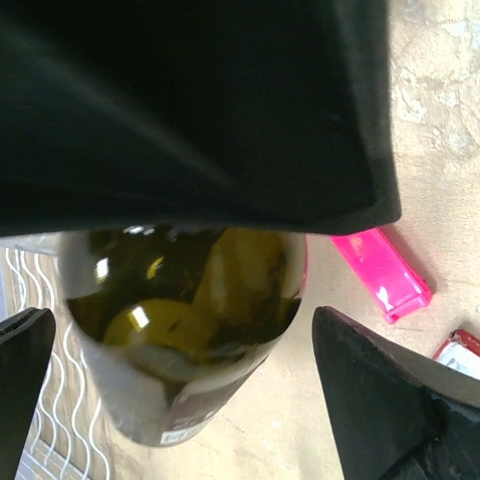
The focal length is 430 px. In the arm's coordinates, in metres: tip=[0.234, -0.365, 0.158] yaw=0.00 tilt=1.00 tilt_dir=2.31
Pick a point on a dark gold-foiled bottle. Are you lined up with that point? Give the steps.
Dark gold-foiled bottle: at (181, 291)
Going straight down, the gripper lands at: (358, 265)
Offset right in the picture ≈ 0.034 m, after correcting for the viewing angle (in raw pixels, the point is left of the landing spot)
Offset up in the picture ≈ 0.021 m, after correcting for the viewing angle (in raw pixels, the point is below the landing spot)
Picture right, in the arm's axes = (cos(yaw), sin(yaw)) = (cos(0.00), sin(0.00)) = (1.000, 0.000)
Picture up, in the arm's axes = (-sin(yaw), cos(yaw)) = (0.000, 1.000)
Move = offset right × picture right + offset up × picture up = 0.034 × (1.000, 0.000) + 0.021 × (0.000, 1.000) = (0.034, 0.021) m
Target = tip + move = (0.234, -0.365) + (0.034, 0.021) = (0.268, -0.344) m
Distance to move = √(0.034² + 0.021²) = 0.040 m
Lined up (within 0.02 m)? 0.040 ≥ 0.02, so no
